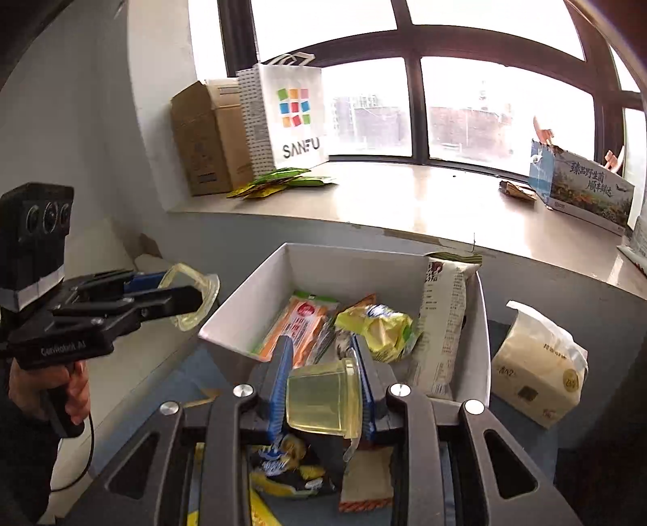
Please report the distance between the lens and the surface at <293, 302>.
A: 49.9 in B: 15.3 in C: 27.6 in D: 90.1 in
B
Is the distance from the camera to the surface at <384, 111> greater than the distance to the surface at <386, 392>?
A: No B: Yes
B
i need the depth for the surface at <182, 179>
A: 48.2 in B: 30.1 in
B
